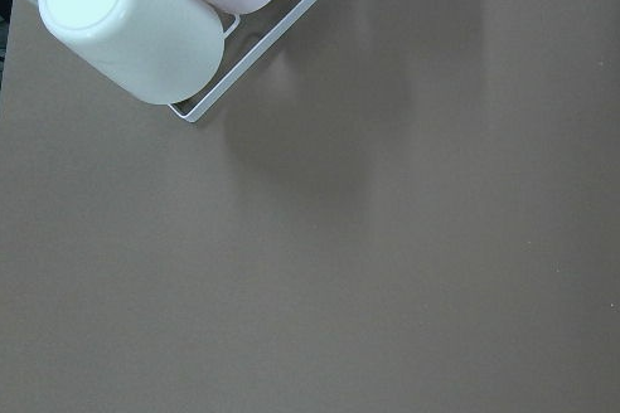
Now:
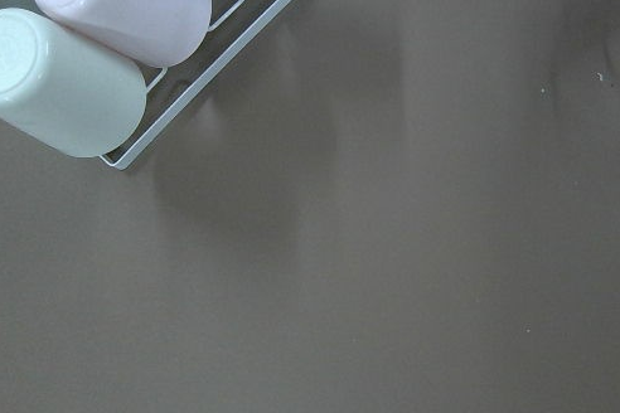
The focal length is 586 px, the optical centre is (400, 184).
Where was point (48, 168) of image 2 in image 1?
[120, 118]
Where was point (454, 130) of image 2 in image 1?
[537, 91]
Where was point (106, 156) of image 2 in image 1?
[176, 107]
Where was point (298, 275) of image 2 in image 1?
[368, 236]
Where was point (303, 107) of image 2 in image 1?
[377, 63]
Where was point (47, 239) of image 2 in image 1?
[117, 190]
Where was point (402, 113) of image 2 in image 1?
[482, 72]
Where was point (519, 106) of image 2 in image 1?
[609, 67]
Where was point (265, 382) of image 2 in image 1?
[332, 343]
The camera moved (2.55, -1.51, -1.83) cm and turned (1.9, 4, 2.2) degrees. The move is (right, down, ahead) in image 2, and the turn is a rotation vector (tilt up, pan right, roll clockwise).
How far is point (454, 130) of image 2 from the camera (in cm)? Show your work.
Match in image 1: (537, 91)
Lens distortion: small
With the camera's turn undone = (537, 91) rotated by (-1.9, -4, -2.2) degrees = (491, 108)
Parallax in x = 491 − 454 = 37 px
Pixels from centre = 491 − 400 = 91 px
Depth = (focal length × move right − pixels from centre × move ahead) ÷ parallax = (586 × 2.55 − 91 × (-1.83)) ÷ 37 = (1494.3 − (-166.53)) ÷ 37 = 1660.83 ÷ 37 = 44.9 cm
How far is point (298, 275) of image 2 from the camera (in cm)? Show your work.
Match in image 1: (368, 236)
Lens distortion: small
With the camera's turn undone = (368, 236) rotated by (-1.9, -4, -2.2) degrees = (329, 258)
Parallax in x = 329 − 298 = 31 px
Pixels from centre = 329 − 400 = -71 px
Depth = (focal length × move right − pixels from centre × move ahead) ÷ parallax = (586 × 2.55 − (-71) × (-1.83)) ÷ 31 = (1494.3 − 129.93) ÷ 31 = 1364.37 ÷ 31 = 44.0 cm
